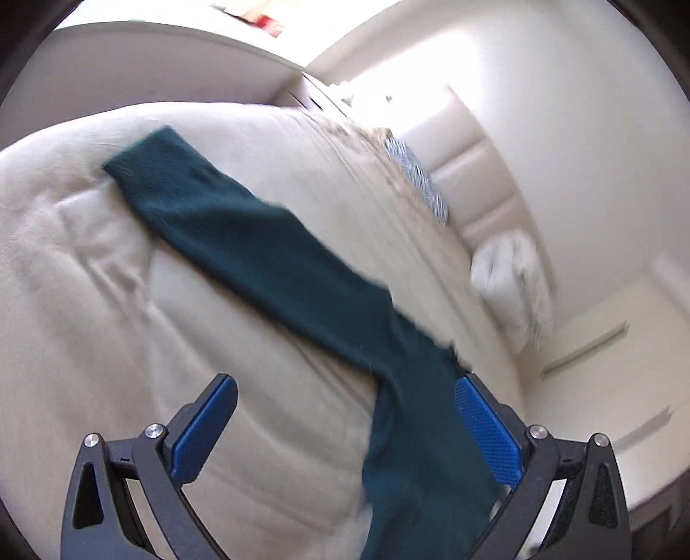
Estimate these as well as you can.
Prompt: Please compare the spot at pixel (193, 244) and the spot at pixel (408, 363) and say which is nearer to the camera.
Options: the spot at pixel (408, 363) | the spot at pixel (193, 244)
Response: the spot at pixel (193, 244)

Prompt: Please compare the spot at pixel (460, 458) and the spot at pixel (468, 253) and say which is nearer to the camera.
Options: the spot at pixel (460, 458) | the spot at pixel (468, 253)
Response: the spot at pixel (460, 458)

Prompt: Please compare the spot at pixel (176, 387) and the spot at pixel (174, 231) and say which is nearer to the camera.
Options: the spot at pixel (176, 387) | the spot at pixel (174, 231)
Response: the spot at pixel (176, 387)

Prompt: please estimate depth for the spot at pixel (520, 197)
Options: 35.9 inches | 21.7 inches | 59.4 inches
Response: 59.4 inches

